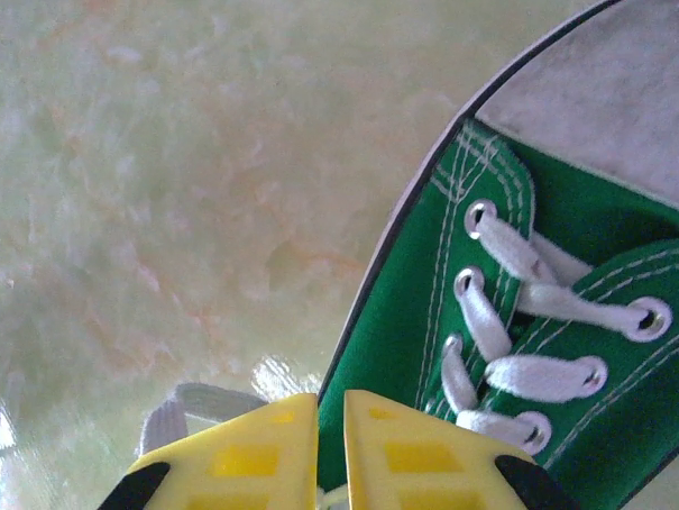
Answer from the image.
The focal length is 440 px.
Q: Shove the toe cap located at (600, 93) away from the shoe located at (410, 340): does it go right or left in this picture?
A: right
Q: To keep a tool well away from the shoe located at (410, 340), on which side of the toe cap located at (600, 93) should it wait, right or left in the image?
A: right
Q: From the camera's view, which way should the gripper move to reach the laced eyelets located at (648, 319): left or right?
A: right
